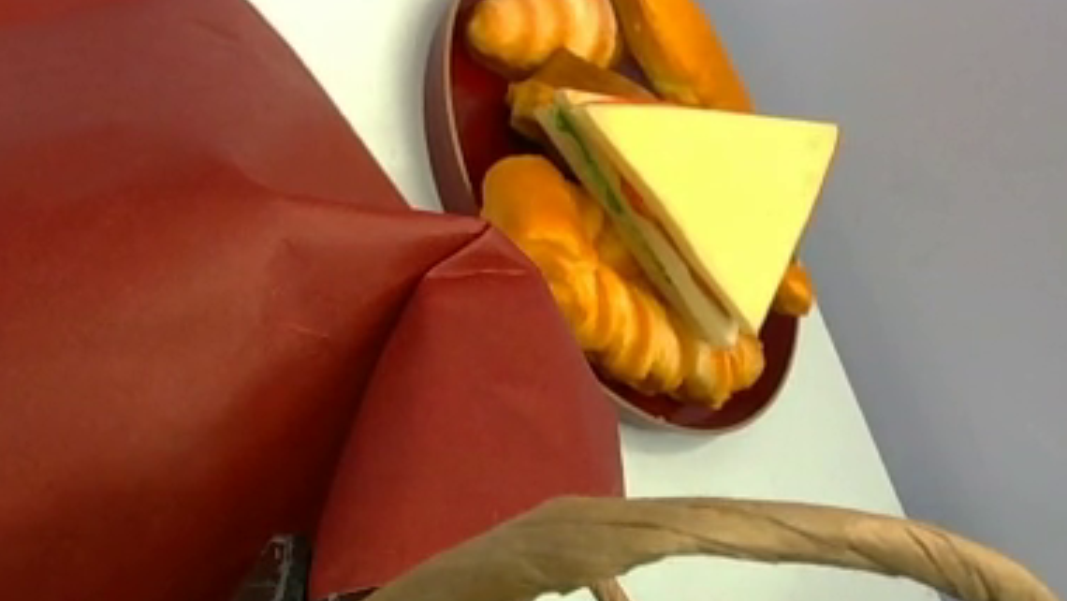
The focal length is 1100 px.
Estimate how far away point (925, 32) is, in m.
0.727
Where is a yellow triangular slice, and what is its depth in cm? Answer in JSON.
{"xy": [711, 189], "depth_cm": 50.6}
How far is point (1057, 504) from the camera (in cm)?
73.3
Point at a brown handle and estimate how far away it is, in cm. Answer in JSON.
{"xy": [711, 532], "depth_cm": 8.6}
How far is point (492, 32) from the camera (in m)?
0.571
